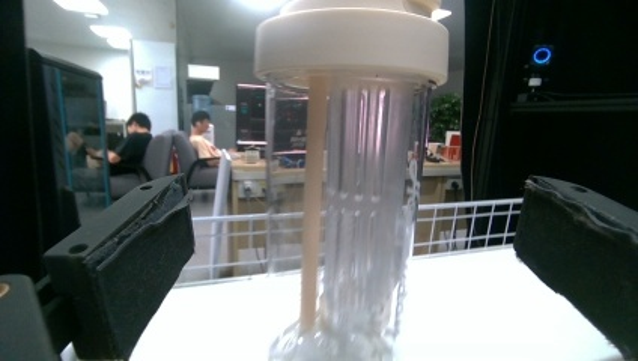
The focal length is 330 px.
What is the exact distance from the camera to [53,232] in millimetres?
1093

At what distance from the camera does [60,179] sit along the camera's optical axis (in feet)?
3.705

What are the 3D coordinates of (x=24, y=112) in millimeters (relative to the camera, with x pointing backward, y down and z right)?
(-952, -202, -864)

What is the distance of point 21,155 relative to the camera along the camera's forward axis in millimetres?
977

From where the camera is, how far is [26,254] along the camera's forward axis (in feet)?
3.426

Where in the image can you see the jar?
(354, 187)

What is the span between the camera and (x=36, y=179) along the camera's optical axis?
40.62 inches

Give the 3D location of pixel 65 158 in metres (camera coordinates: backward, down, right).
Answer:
(-1.176, -0.080, -0.921)

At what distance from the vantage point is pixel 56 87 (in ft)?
3.688

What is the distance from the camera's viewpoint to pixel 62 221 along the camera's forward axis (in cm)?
111.8

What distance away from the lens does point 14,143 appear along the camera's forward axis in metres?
0.963
